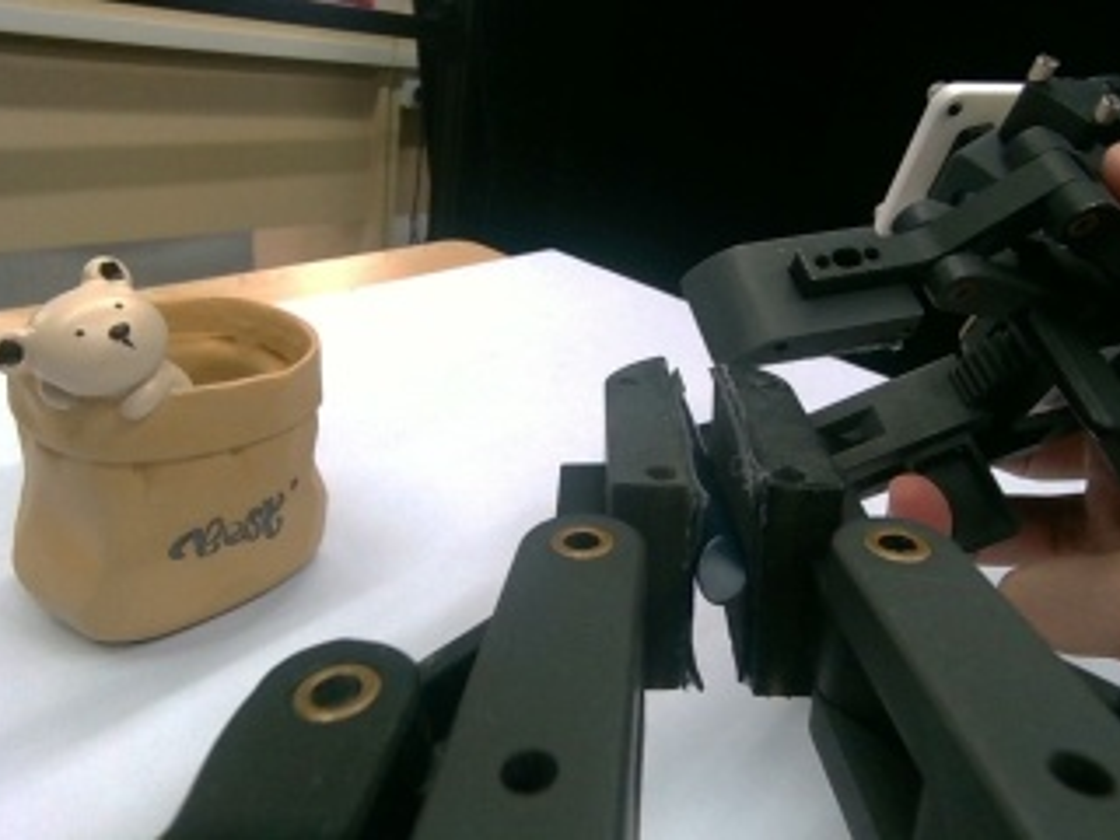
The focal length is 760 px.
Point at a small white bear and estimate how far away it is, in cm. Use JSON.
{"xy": [89, 348], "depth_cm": 16.8}
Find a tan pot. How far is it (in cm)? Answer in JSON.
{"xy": [176, 498], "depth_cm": 19.8}
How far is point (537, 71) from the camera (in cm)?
129.8
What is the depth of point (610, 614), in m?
0.066
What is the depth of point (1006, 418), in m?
0.188
